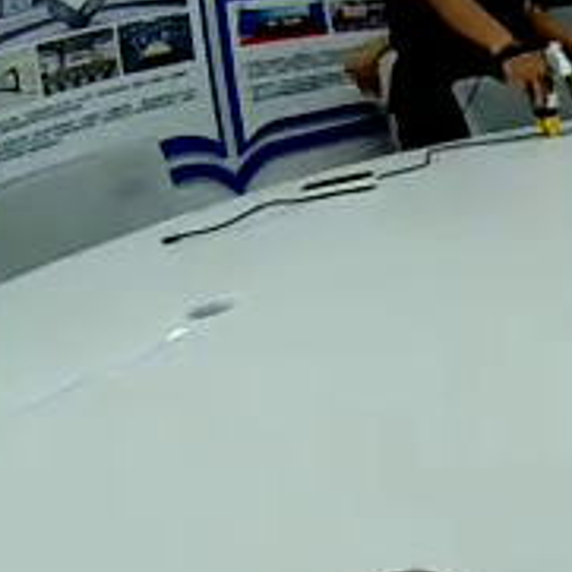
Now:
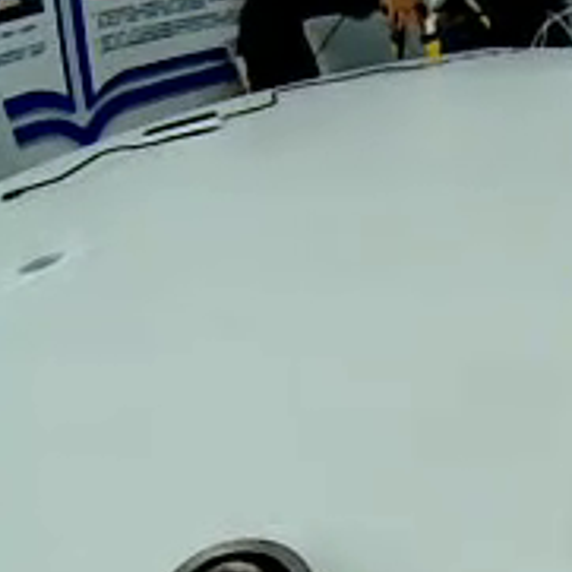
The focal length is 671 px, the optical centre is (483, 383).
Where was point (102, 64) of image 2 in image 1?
[253, 113]
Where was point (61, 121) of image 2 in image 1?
[213, 166]
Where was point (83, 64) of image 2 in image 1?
[234, 112]
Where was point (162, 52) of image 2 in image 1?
[313, 103]
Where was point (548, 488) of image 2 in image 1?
out of view
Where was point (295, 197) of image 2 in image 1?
[453, 261]
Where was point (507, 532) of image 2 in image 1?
out of view
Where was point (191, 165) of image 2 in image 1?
[349, 223]
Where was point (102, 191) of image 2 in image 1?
[264, 243]
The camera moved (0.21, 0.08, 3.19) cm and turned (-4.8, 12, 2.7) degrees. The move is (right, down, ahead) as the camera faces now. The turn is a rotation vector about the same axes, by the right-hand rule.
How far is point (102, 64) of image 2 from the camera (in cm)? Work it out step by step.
In image 1: (253, 113)
Lens distortion: too large to triangulate
Estimated depth ≈ 186.6 cm
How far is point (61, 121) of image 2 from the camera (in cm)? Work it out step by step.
In image 1: (213, 166)
Lens distortion: too large to triangulate
Estimated depth ≈ 181.9 cm
